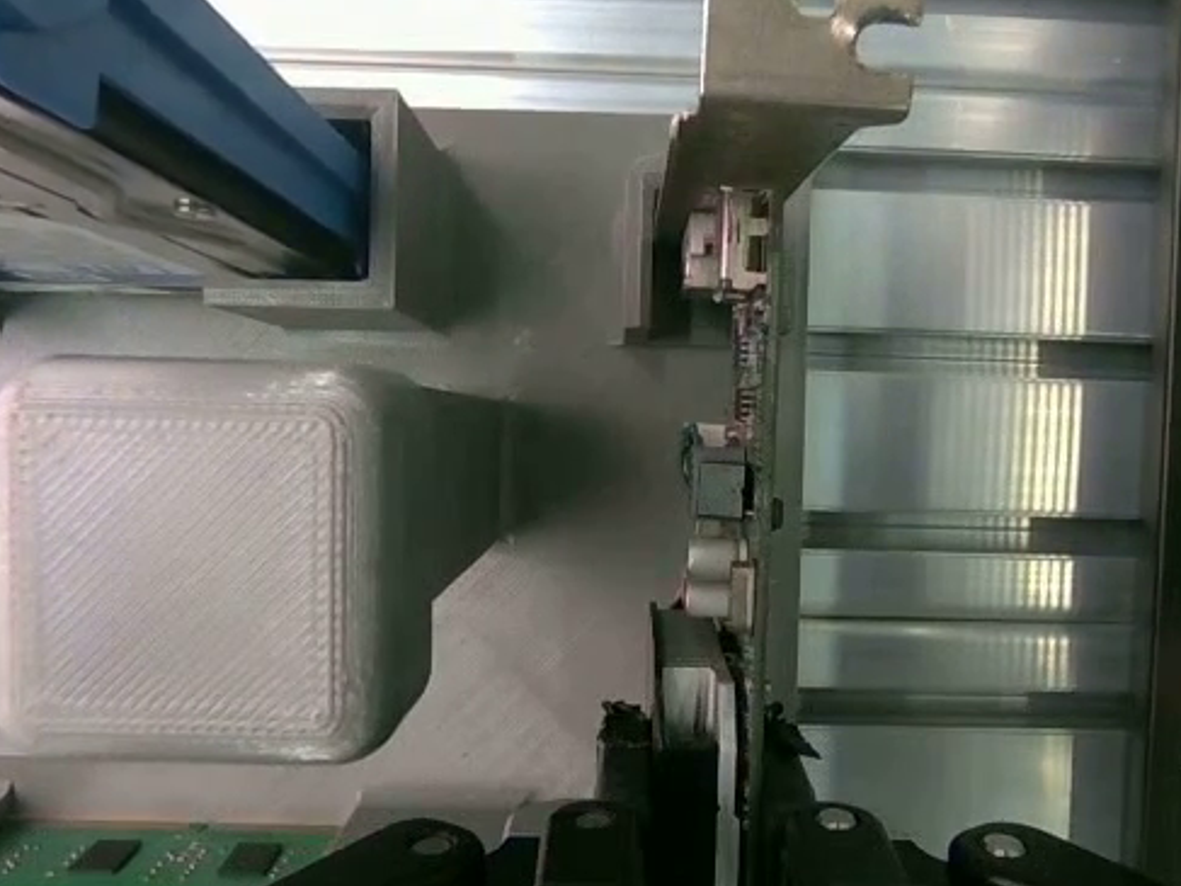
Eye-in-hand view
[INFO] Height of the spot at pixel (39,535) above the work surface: 14.0 cm
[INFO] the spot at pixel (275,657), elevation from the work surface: 14.1 cm
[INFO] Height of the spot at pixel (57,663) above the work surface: 14.0 cm
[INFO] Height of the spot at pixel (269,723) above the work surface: 14.1 cm
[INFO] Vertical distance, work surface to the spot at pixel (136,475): 14.0 cm
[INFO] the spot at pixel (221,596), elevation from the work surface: 14.1 cm
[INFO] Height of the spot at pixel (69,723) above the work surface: 14.0 cm
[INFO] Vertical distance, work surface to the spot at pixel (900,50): 0.0 cm
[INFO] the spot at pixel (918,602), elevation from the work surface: 0.0 cm
